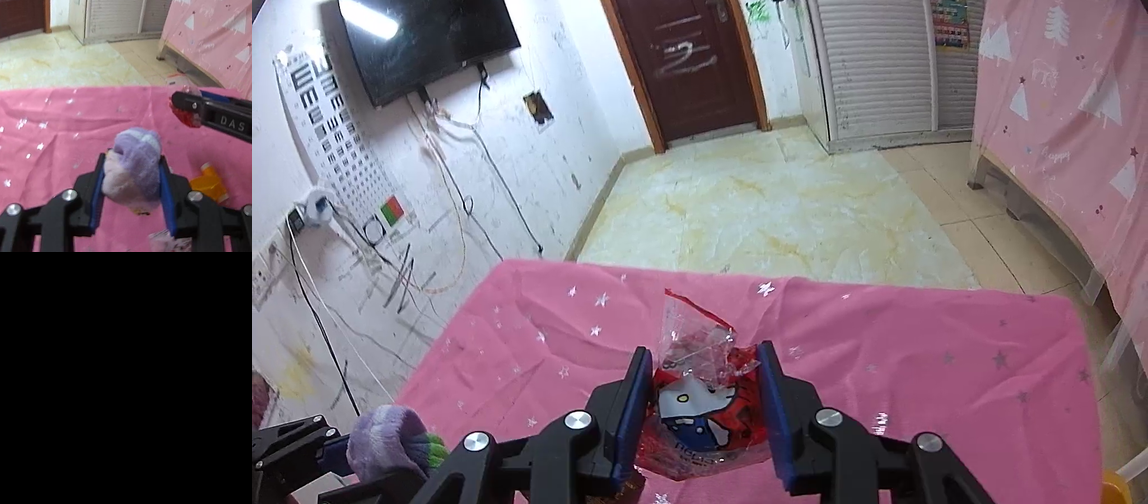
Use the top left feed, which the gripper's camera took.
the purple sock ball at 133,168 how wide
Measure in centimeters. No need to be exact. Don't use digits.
three centimetres
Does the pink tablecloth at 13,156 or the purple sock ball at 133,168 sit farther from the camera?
the pink tablecloth
